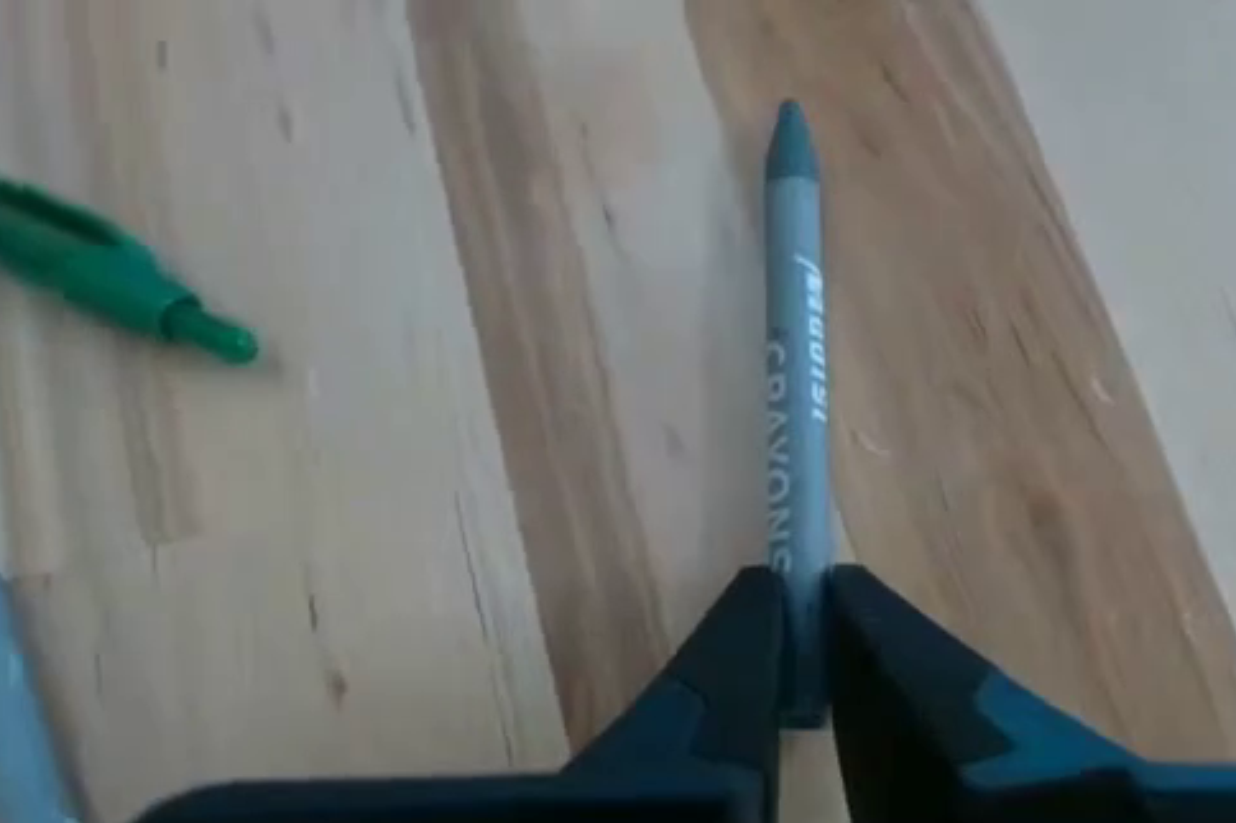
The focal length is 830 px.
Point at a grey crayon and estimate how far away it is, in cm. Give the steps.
Pixel: (787, 336)
Edges: (797, 103), (801, 727)
Size in the image = sqrt((801 - 797)^2 + (727 - 103)^2) = 624 px
Physical size ≈ 7.4 cm
Depth = focal length * physical size / size in the image = 830 * 7.4 / 624 = 9.8 cm
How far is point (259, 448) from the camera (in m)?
0.11
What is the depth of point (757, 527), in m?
0.10
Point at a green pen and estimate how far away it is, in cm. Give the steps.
Pixel: (80, 256)
Edges: (61, 299), (101, 216)
Size in the image = sqrt((101 - 61)^2 + (299 - 216)^2) = 92 px
Physical size ≈ 1.2 cm
Depth = focal length * physical size / size in the image = 830 * 1.2 / 92 = 10.8 cm
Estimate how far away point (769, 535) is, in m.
0.09
